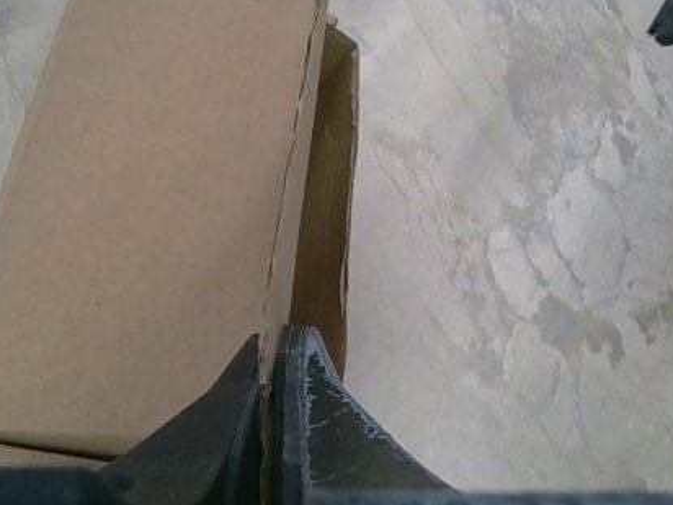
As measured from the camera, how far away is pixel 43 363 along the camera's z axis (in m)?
0.181

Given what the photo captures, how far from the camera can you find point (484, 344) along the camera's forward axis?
0.994ft

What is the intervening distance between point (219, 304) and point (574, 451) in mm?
184

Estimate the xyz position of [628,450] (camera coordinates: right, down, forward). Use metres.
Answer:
(0.126, 0.085, 0.308)

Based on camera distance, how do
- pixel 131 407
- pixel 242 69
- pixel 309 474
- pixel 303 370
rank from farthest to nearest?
1. pixel 242 69
2. pixel 131 407
3. pixel 303 370
4. pixel 309 474

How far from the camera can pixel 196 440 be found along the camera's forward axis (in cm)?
8.8

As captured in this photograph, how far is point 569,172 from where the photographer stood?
36.6 centimetres

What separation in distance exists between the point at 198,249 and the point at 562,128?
252 millimetres

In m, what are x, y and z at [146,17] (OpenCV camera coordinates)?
(-0.064, -0.080, 0.233)

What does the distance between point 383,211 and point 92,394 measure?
165 millimetres

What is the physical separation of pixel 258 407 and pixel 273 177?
108 mm

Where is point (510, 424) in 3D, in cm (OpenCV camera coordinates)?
(7.1, 7.0, 29.2)

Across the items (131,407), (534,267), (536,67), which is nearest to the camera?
(131,407)

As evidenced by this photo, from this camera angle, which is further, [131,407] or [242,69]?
[242,69]

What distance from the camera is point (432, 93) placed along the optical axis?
352mm

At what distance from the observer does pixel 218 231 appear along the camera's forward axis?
0.197 meters

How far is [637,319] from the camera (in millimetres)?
341

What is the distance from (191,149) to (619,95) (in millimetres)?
296

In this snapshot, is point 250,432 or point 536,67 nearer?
point 250,432

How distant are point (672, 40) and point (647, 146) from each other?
10.97 inches

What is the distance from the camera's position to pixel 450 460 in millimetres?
275

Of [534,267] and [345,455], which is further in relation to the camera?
[534,267]

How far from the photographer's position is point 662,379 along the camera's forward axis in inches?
13.05
